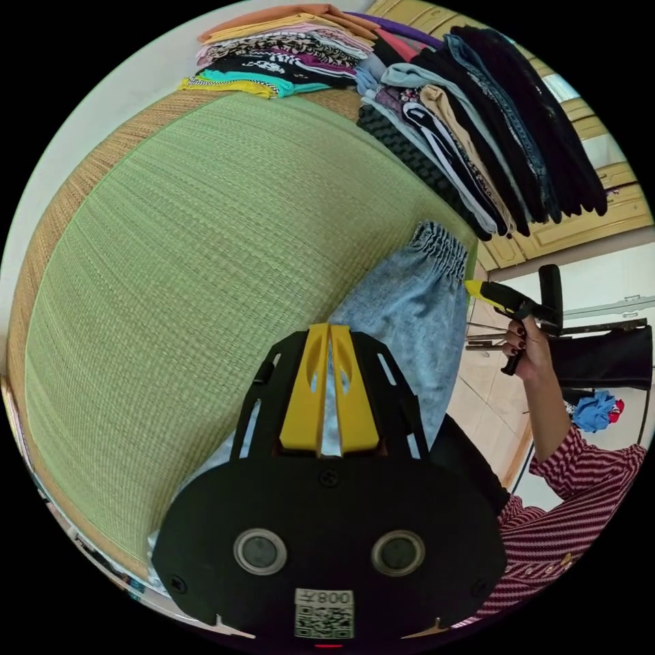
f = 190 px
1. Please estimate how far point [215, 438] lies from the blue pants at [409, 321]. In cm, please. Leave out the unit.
28.4
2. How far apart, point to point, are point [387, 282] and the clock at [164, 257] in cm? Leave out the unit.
no clock in view
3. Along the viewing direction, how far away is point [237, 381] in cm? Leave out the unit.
19.6
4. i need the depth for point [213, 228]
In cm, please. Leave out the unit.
19.3
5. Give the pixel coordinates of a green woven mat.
[184, 273]
